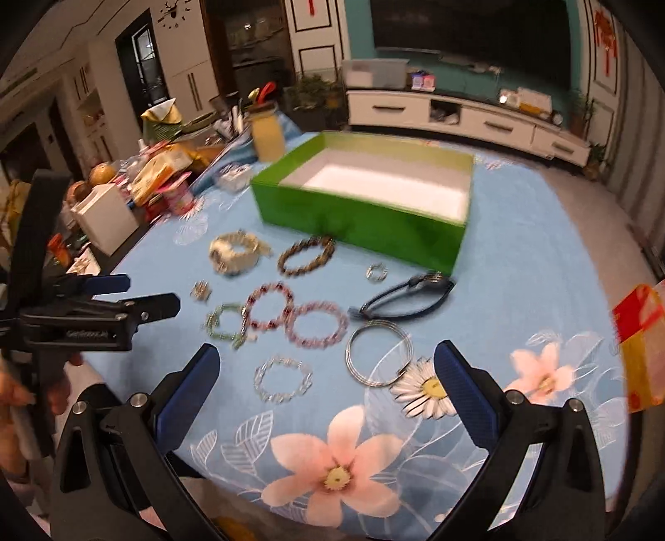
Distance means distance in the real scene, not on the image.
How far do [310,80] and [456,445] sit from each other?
223.4cm

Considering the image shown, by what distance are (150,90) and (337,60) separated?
2.92m

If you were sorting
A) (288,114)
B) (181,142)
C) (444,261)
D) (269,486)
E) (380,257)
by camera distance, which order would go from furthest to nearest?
(288,114) > (181,142) > (380,257) > (444,261) > (269,486)

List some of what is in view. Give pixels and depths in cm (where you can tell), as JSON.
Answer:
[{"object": "green box", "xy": [362, 216], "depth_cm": 27.4}, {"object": "thin metal bangle", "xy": [378, 357]}, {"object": "black band", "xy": [405, 293]}, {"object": "ring", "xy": [377, 272]}]

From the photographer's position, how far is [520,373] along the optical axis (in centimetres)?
18.0

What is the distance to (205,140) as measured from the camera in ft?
1.83

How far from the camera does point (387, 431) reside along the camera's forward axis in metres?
0.17

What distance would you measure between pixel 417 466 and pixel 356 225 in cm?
25.1

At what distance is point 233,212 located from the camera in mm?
410

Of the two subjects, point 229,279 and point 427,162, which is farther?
point 427,162

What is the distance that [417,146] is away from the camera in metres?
0.37

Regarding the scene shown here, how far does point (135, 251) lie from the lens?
382 millimetres

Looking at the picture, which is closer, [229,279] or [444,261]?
[444,261]

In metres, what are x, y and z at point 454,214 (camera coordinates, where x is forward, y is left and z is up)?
(0.341, -0.186, 0.083)

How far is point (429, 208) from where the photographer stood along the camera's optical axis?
0.35 metres

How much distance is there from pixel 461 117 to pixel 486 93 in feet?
1.48

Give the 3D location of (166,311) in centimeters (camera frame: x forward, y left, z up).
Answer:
(16.0, 12.0, -3.0)

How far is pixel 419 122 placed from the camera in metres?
1.57
